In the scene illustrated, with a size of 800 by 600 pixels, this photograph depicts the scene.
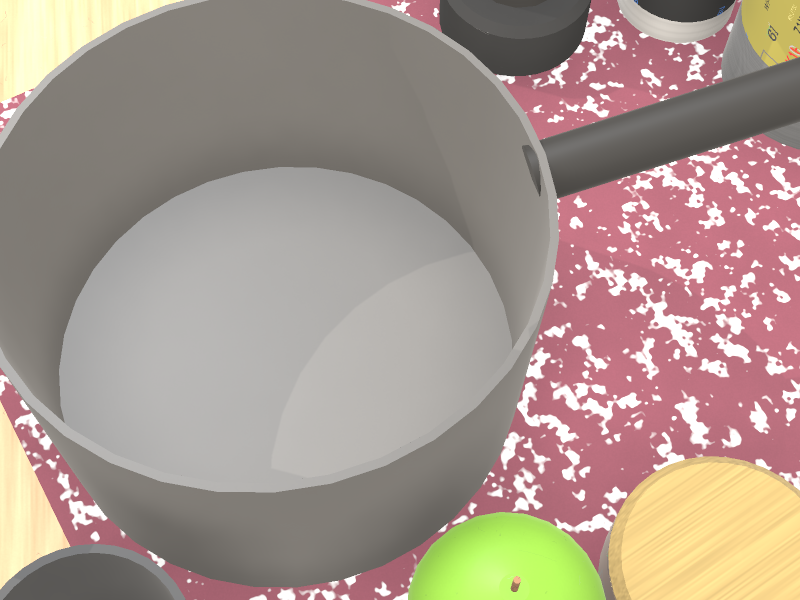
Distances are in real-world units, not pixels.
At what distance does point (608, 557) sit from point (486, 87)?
0.177 m

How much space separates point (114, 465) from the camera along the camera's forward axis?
0.396m

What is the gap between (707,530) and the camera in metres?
0.469

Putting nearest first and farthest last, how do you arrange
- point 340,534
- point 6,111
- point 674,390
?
point 340,534 < point 674,390 < point 6,111

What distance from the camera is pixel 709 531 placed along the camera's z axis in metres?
0.469

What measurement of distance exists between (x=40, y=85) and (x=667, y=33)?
11.94 inches

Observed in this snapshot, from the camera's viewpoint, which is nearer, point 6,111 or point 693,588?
point 693,588

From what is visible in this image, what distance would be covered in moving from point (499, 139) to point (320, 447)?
14.2cm

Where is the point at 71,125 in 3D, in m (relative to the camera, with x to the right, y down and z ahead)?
(-0.124, -0.066, 0.488)

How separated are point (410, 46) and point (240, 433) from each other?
0.167 meters

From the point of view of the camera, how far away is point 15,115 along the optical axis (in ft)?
1.497

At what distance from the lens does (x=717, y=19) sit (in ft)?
2.010

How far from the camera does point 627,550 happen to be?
1.528 feet

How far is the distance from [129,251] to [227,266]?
0.043 meters

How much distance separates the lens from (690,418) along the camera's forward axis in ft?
1.733

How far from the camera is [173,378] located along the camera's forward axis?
53.0 centimetres

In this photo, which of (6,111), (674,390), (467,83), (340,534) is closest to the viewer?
(340,534)

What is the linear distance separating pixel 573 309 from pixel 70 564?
237 millimetres

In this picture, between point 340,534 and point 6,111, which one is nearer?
point 340,534

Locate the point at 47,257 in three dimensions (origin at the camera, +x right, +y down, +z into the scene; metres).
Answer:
(-0.139, -0.017, 0.508)

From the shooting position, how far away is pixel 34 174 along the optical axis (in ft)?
1.571

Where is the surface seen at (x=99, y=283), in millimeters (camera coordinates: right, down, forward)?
(-128, -7, 551)
